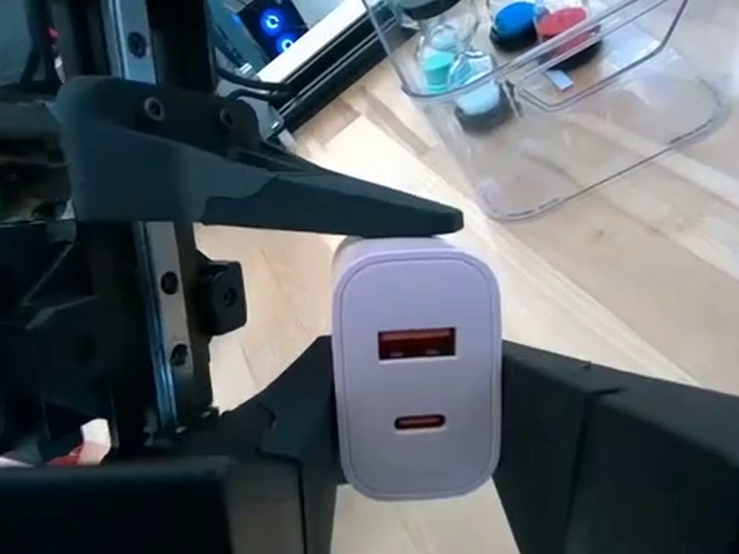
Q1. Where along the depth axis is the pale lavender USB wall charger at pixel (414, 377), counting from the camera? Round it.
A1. roughly 9 centimetres

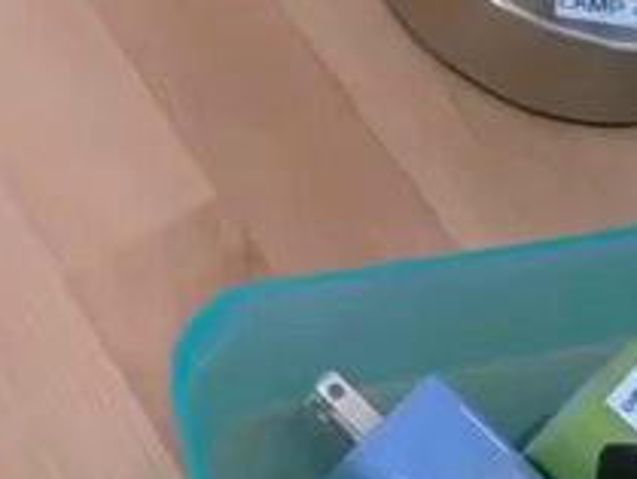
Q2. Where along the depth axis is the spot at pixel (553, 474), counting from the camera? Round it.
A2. roughly 20 centimetres

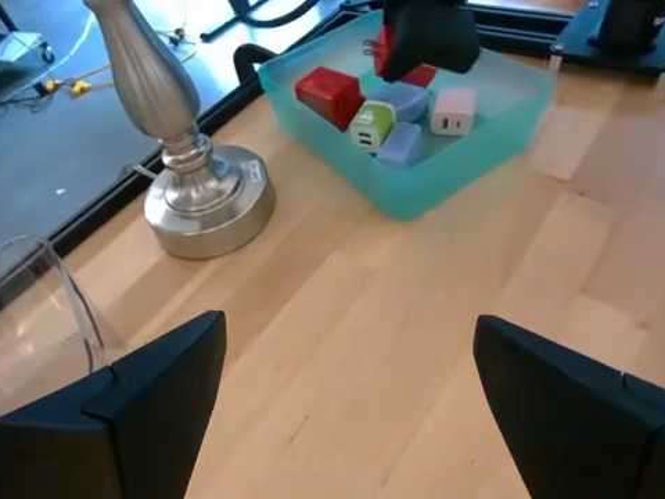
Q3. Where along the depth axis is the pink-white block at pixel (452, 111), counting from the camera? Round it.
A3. roughly 46 centimetres

